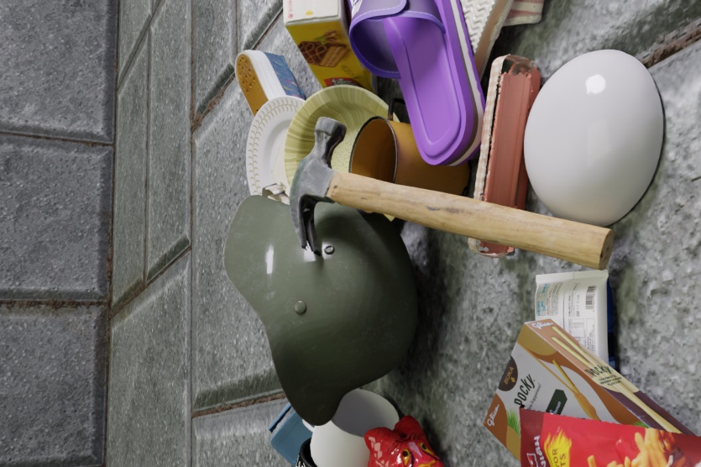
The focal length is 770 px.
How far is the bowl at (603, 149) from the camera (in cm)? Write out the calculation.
Edges: (599, 49), (599, 226)
True size across the view ≈ 14.5 cm
Size in pixels = 226 − 49 = 177 px
Depth = focal length × true size ÷ size in pixels = 770 × 14.5 ÷ 177 = 63.1 cm
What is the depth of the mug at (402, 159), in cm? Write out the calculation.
Edges: (355, 139), (469, 168)
True size across the view ≈ 12.5 cm
Size in pixels = √((469 − 355)² + (168 − 139)²) = 118 px
Depth = focal length × true size ÷ size in pixels = 770 × 12.5 ÷ 118 = 81.6 cm
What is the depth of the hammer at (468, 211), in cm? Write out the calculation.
Edges: (310, 151), (603, 268)
True size across the view ≈ 27.9 cm
Size in pixels = √((603 − 310)² + (268 − 151)²) = 315 px
Depth = focal length × true size ÷ size in pixels = 770 × 27.9 ÷ 315 = 68.2 cm
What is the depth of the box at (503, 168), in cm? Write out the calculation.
Edges: (520, 56), (492, 257)
True size across the view ≈ 18.8 cm
Size in pixels = √((520 − 492)² + (257 − 56)²) = 203 px
Depth = focal length × true size ÷ size in pixels = 770 × 18.8 ÷ 203 = 71.3 cm
